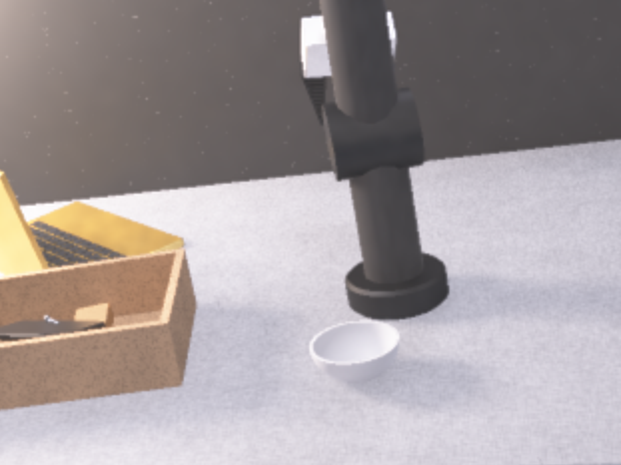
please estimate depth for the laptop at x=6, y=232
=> About 155 centimeters from the camera.
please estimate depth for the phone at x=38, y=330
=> About 135 centimeters from the camera.
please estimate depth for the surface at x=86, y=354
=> About 128 centimeters from the camera.
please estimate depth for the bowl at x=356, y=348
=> About 129 centimeters from the camera.
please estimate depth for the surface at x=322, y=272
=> About 150 centimeters from the camera.
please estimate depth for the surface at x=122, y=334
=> About 127 centimeters from the camera.
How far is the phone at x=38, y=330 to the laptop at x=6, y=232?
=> 24 centimeters or so.
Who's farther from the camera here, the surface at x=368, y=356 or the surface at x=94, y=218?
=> The surface at x=94, y=218, by depth.
